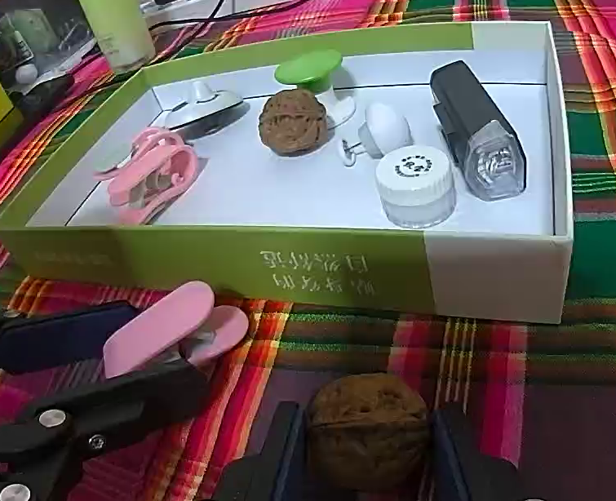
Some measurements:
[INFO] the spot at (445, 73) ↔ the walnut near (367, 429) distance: 151 mm
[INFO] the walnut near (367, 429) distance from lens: 105 mm
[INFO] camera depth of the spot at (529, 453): 108 mm
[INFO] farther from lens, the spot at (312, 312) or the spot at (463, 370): The spot at (312, 312)
